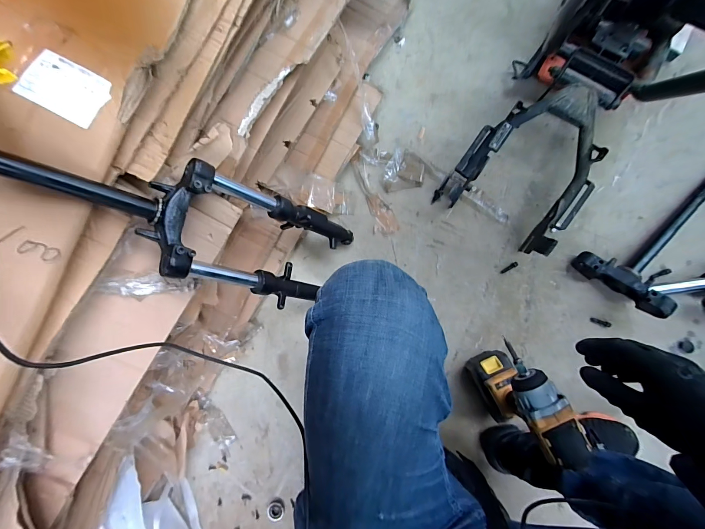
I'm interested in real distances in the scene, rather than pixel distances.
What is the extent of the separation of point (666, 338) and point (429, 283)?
50.6cm

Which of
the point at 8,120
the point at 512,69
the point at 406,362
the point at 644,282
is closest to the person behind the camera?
the point at 406,362

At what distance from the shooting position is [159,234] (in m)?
0.447

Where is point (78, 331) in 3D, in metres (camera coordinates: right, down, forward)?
(-0.404, 0.098, 0.460)

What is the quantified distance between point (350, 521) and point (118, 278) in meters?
0.444

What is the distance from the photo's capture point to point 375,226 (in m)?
0.729

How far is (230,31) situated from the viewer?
0.459m

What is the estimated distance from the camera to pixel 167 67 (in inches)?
17.16

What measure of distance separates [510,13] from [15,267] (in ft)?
3.606

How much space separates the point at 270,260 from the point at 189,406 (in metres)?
0.360

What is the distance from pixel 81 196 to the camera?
396 millimetres

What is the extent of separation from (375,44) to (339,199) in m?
0.381

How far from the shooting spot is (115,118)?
0.411 meters

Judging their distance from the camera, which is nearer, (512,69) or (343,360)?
(343,360)

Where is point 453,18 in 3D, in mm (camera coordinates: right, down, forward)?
(258, -631, 800)

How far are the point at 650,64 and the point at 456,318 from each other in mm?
655

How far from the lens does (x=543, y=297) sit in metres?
0.690

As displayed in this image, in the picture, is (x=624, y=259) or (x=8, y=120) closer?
(x=8, y=120)

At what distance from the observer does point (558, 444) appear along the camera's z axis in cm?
41.4

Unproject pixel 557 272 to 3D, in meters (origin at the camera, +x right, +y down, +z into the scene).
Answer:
(0.458, 0.019, 0.698)

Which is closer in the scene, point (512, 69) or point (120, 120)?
point (120, 120)

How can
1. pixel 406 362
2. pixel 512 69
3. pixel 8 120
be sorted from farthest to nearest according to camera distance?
pixel 512 69 > pixel 8 120 > pixel 406 362

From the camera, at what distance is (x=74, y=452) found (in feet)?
1.572
